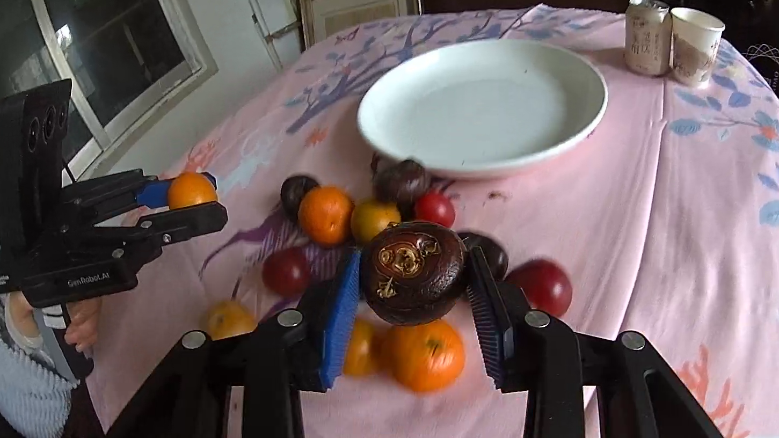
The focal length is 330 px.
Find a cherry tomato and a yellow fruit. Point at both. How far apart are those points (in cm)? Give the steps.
Cherry tomato: pixel (435, 208), depth ≈ 22.8 cm
Yellow fruit: pixel (372, 215), depth ≈ 23.1 cm
Difference across the image ≈ 4.4 cm
Depth difference = 23.1 - 22.8 = 0.3 cm
Straight-line distance = √(difference across the image² + depth difference²) = √(4.4² + 0.3²) = 4.4 cm
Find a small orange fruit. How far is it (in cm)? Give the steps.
Location: (325, 208)
Edges: (321, 244), (329, 186)
Apparent span = √((329 - 321)² + (244 - 186)²) = 59 px
Real span ≈ 4.5 cm
Distance = focal length × real span / apparent span = 330 × 4.5 / 59 = 25.2 cm
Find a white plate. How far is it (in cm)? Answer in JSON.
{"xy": [486, 108], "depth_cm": 34.1}
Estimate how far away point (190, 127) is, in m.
1.132
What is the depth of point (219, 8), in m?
1.128
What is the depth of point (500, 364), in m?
0.067
